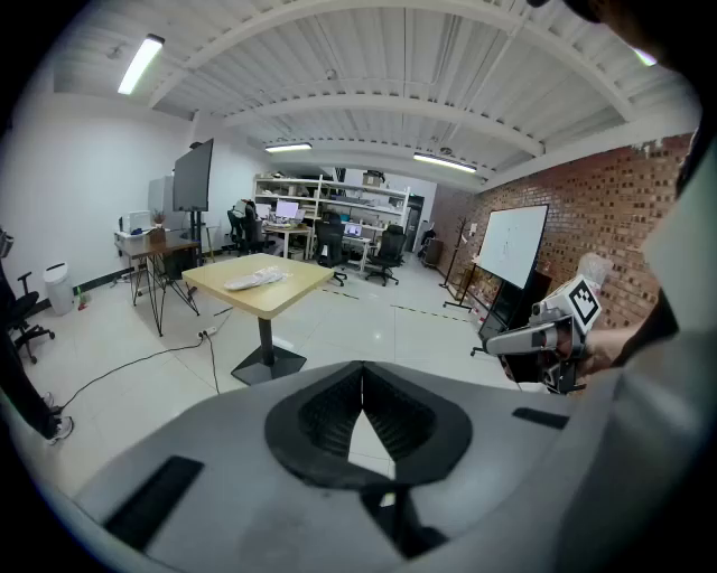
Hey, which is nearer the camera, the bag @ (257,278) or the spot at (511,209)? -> the bag @ (257,278)
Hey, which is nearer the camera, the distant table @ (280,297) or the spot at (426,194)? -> the distant table @ (280,297)
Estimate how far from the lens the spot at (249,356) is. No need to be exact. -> 107 cm
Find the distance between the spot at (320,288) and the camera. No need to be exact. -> 250 cm
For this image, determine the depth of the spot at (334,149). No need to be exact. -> 332 cm
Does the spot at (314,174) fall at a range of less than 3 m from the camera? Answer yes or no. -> no
